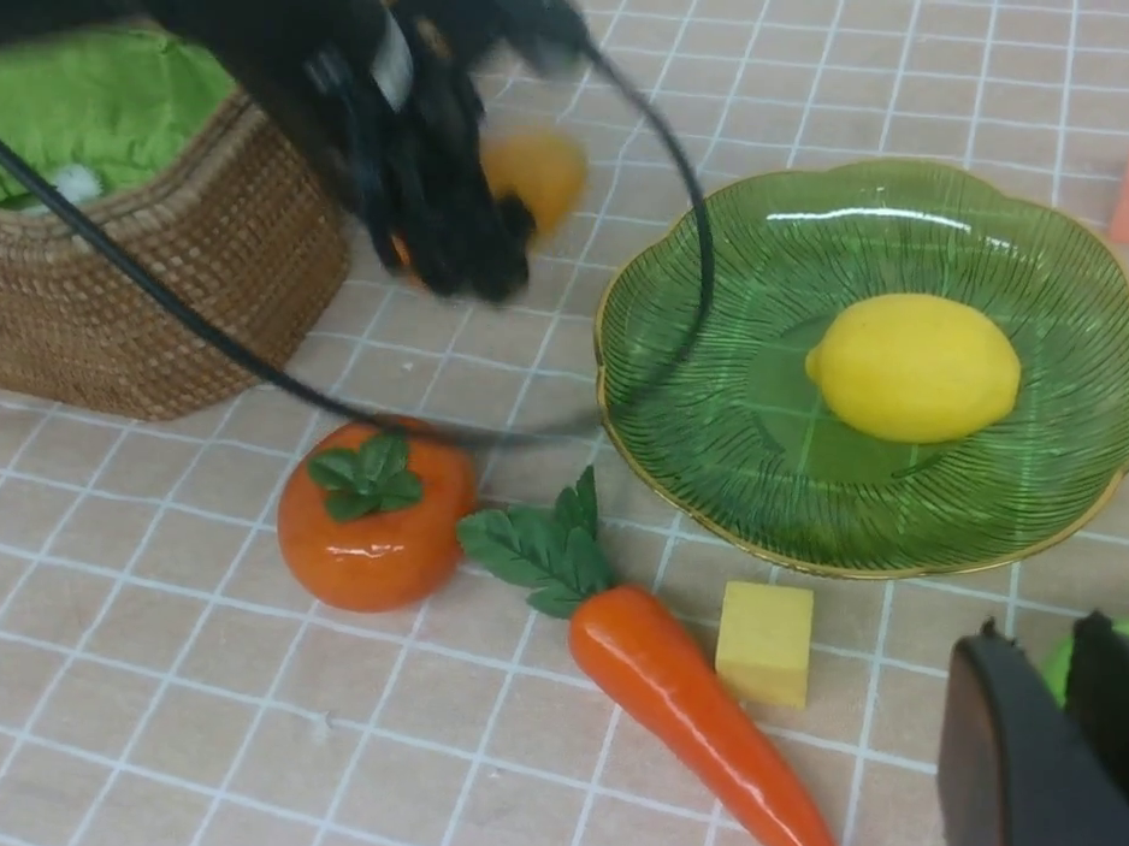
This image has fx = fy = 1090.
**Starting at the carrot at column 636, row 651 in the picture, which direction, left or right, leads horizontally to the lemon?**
right

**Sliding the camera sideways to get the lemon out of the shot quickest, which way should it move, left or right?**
left

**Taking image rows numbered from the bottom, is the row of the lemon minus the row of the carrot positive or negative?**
positive

